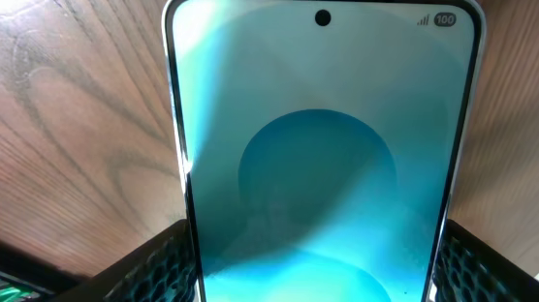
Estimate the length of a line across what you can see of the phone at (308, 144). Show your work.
Real span ≈ 7.2 cm
Edge pixels: (177, 144), (459, 144)
Apparent span = 459 - 177 = 282 px
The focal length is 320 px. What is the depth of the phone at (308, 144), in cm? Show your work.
Distance from the camera = focal length · real span / apparent span = 320 · 7.2 / 282 = 8.2 cm
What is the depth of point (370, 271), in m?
0.09
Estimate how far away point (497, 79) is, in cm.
24.8
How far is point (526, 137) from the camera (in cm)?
31.4
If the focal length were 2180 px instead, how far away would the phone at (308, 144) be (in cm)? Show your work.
Distance from the camera = focal length · real span / apparent span = 2180 · 7.2 / 282 = 55.7 cm
